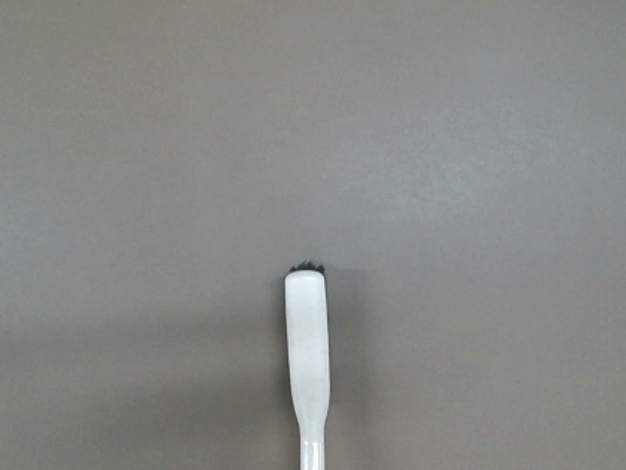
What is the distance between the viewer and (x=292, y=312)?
0.55 m

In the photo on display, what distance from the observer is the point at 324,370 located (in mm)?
551

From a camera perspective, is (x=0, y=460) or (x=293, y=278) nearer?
(x=293, y=278)

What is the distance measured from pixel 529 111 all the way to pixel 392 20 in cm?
16.5

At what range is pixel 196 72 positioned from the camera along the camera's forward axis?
1.974 ft

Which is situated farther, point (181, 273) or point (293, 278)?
point (181, 273)

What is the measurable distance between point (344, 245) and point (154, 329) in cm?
21.7

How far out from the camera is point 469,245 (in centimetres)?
58.3

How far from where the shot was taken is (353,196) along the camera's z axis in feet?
1.94

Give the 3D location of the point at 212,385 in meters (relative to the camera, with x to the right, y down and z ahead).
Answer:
(-0.105, 0.159, 0.604)

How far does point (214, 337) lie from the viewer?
1.979 feet

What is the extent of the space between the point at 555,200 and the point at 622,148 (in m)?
0.08

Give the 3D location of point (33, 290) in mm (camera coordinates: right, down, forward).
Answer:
(-294, 59, 617)

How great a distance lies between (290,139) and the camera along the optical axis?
0.59 m

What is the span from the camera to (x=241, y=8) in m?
0.60

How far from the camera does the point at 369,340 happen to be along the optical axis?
0.59 metres

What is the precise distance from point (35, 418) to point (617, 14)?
73.2 centimetres

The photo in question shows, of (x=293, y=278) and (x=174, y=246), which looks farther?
(x=174, y=246)

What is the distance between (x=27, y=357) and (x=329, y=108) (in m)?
0.41

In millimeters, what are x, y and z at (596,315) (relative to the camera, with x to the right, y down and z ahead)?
(291, 83, 574)

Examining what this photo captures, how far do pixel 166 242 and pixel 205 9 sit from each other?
0.24 meters
